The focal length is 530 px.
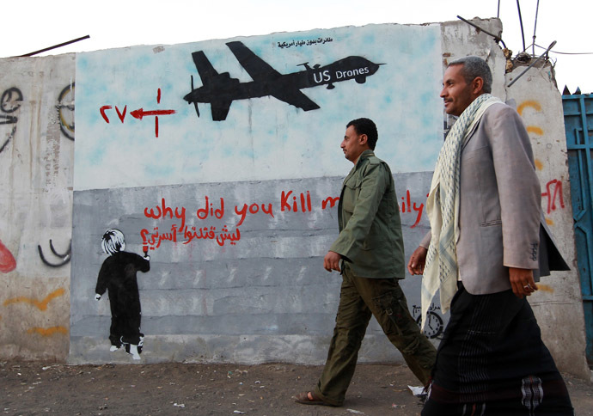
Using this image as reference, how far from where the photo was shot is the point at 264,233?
14.1 ft

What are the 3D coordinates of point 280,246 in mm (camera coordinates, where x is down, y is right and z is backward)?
(308, -128, -4262)

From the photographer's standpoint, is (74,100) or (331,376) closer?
(331,376)

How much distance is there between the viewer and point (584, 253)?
13.5 feet

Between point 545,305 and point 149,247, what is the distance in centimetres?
315

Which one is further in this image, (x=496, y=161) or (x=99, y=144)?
(x=99, y=144)

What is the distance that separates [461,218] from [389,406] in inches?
68.0

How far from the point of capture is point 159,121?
4.52 meters

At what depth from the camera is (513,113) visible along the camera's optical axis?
2.02m

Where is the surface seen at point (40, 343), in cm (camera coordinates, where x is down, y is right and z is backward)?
(115, -218, -452)

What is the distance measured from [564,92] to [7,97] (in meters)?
4.80

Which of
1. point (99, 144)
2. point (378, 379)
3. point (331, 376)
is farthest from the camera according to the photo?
point (99, 144)

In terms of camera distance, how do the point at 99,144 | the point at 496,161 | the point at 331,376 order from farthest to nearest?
the point at 99,144 → the point at 331,376 → the point at 496,161

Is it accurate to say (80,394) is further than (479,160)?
Yes

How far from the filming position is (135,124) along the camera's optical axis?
455cm

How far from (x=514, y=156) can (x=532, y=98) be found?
2417mm

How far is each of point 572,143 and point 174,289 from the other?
135 inches

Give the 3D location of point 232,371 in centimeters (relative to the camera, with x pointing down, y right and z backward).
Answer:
(128, -50, -412)

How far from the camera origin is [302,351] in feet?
13.7

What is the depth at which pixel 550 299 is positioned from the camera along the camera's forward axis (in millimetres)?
3916

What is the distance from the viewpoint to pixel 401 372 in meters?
3.92

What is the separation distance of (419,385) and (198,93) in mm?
2893

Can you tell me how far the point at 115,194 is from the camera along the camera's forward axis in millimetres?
4539
